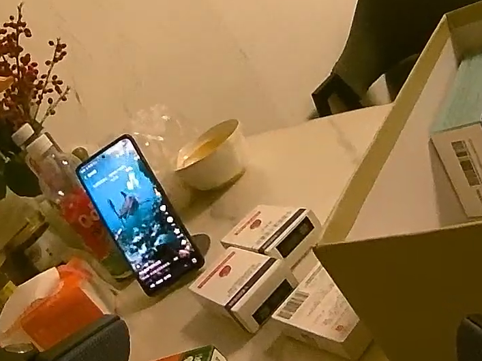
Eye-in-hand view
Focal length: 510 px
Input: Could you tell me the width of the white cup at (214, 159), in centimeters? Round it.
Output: approx. 10 cm
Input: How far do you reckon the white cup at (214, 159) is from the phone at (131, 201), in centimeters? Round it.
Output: approx. 16 cm
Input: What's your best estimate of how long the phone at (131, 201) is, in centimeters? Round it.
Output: approx. 16 cm
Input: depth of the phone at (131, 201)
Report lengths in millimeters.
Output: approx. 513 mm
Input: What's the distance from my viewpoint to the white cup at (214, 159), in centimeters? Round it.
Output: approx. 65 cm
